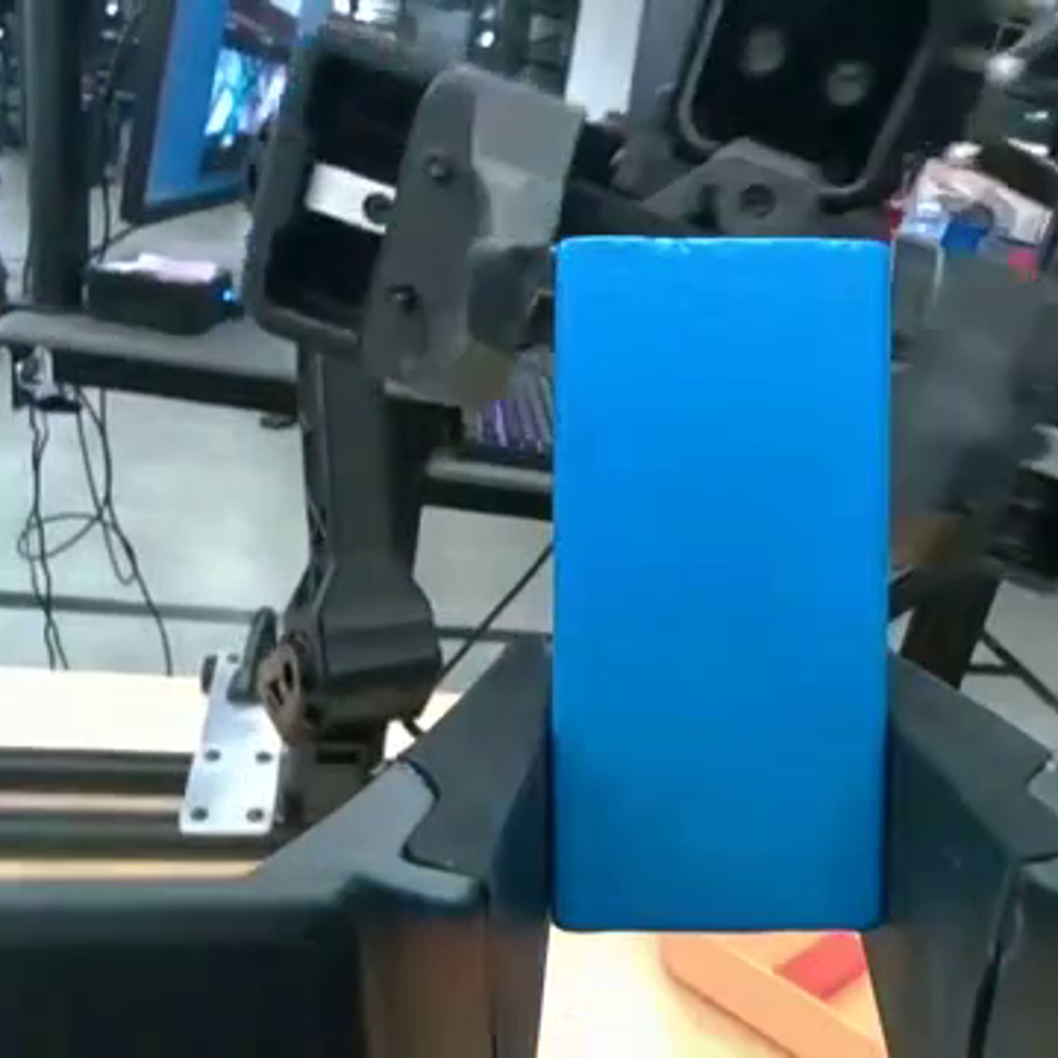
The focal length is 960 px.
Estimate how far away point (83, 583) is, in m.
2.369
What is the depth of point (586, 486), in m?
0.082
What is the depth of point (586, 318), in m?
0.082
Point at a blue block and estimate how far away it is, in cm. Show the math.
Location: (724, 333)
Opposite edges: (718, 930), (723, 243)
Apparent size = √((723 - 718)² + (930 - 243)²) = 687 px
Physical size ≈ 6.0 cm
Depth = focal length · physical size / apparent size = 960 · 6.0 / 687 = 8.4 cm
